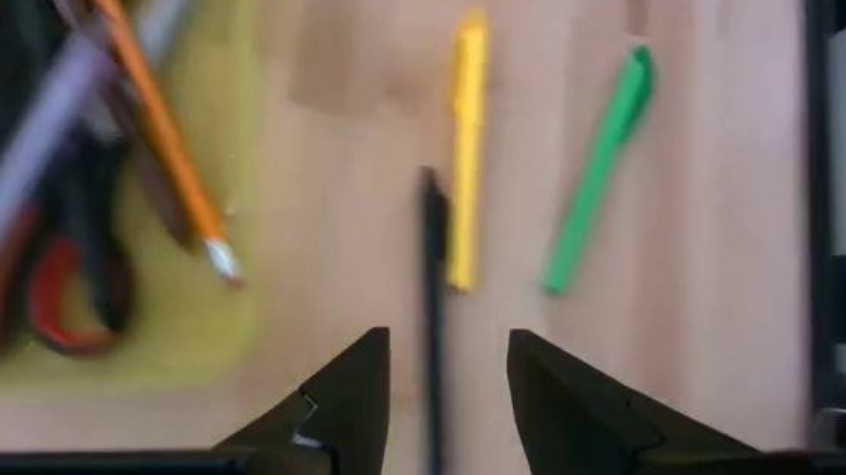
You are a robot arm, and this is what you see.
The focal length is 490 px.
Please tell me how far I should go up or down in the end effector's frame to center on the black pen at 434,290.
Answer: Down by 0.028 m
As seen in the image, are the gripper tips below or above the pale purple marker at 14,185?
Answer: Below
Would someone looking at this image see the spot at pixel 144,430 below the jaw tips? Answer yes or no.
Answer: Yes
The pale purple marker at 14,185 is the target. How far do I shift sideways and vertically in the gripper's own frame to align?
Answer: Left by 0.153 m; up by 0.023 m
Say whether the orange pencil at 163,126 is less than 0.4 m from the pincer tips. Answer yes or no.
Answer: Yes
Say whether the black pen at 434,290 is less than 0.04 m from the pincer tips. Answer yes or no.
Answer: No
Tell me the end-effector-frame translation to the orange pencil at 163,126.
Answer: Left by 0.110 m; up by 0.042 m; forward by 0.107 m
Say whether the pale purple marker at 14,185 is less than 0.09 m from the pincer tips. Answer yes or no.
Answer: No
